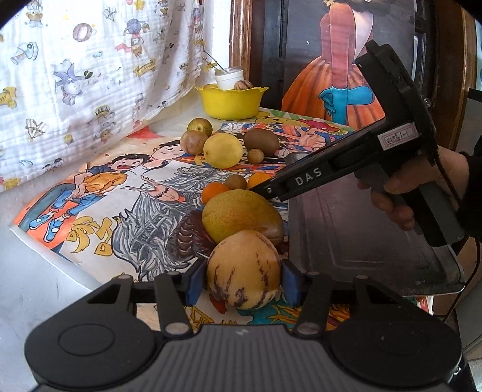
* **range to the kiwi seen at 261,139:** 37.1 cm
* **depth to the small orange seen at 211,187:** 23.9 cm
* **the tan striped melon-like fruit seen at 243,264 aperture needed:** 4.3 cm
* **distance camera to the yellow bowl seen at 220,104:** 56.2 cm
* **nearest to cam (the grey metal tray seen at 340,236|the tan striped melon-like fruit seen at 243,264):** The tan striped melon-like fruit
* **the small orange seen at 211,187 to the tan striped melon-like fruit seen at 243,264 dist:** 13.4 cm
